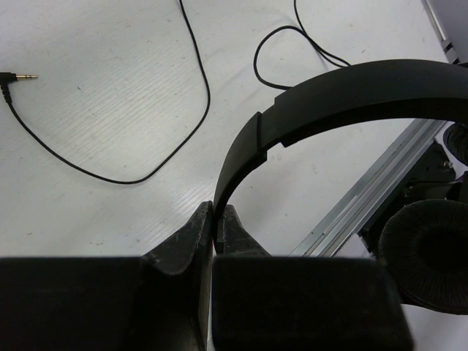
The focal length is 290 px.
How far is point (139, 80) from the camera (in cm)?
27.3
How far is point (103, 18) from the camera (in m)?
0.259
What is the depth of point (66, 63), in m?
0.249
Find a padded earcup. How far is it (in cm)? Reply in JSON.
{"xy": [423, 243], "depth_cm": 17.3}
